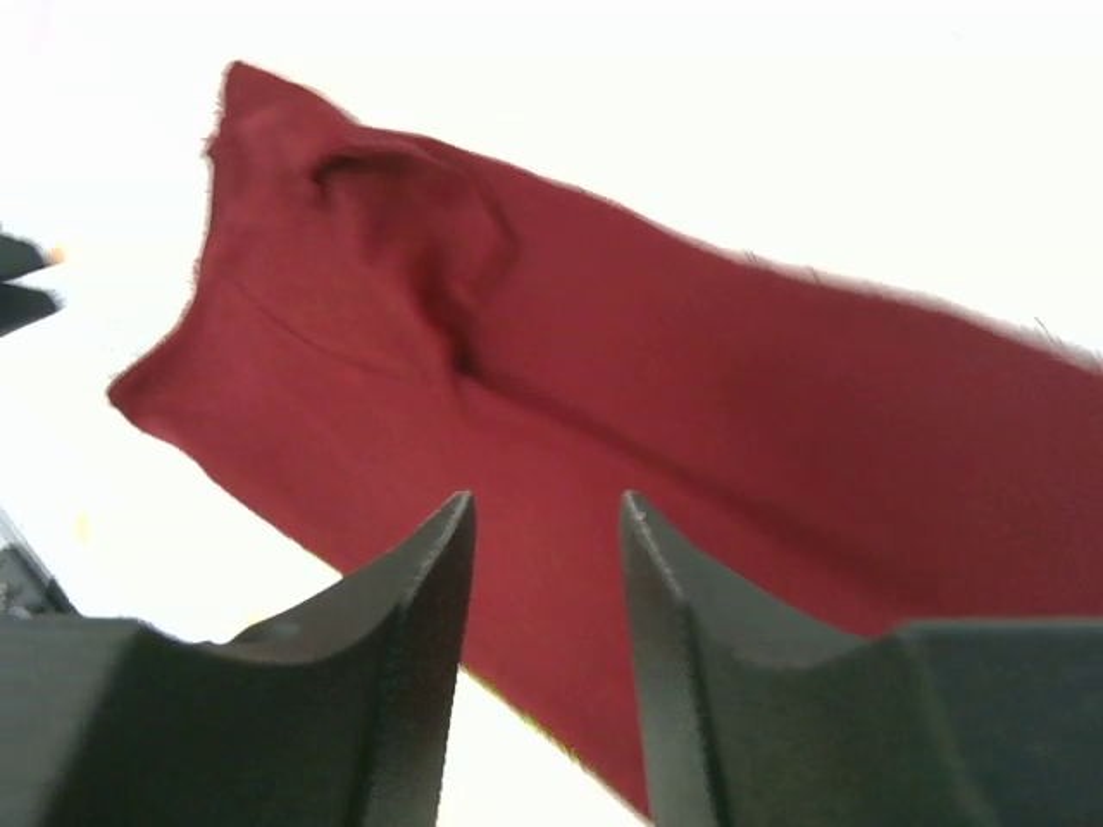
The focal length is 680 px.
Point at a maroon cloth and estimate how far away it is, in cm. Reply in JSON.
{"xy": [423, 319], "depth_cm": 29.5}
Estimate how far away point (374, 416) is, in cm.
33.2
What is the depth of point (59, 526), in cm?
52.2
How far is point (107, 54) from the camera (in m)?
0.506
